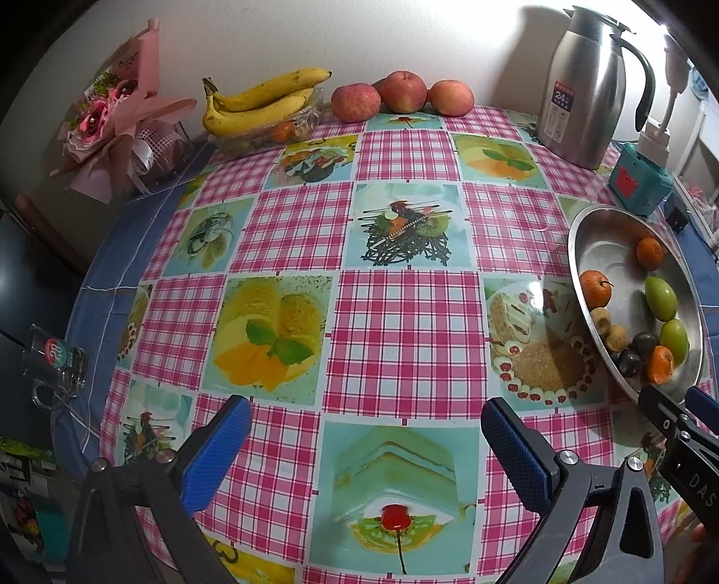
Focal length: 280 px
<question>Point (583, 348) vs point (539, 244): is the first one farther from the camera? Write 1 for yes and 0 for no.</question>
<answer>0</answer>
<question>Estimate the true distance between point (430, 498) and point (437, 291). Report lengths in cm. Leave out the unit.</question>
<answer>16.3</answer>
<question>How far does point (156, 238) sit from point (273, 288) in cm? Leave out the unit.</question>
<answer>26.5</answer>
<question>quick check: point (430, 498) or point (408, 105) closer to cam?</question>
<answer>point (430, 498)</answer>
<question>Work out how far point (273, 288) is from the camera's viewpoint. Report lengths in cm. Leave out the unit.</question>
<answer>24.9</answer>
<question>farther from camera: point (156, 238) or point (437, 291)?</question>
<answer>point (156, 238)</answer>
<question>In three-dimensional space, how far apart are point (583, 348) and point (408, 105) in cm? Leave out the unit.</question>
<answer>41.4</answer>
